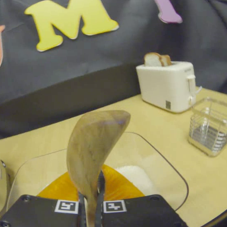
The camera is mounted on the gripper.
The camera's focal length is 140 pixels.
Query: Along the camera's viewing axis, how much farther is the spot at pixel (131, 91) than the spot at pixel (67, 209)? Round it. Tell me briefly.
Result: by 57 cm
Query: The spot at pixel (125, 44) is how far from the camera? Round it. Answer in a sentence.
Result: It's about 51 cm away.
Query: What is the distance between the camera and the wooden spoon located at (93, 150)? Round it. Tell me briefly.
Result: 8 cm or so.
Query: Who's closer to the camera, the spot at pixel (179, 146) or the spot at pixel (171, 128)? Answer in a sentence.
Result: The spot at pixel (179, 146) is the nearer one.
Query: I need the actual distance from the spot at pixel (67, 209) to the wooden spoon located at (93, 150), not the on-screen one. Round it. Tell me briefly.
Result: Just about 5 cm.
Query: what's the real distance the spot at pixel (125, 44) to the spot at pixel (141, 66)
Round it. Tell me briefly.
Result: About 13 cm, straight-line.
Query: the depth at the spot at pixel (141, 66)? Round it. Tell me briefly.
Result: Maybe 52 cm.
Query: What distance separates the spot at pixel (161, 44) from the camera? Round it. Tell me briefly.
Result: 53 cm, roughly.
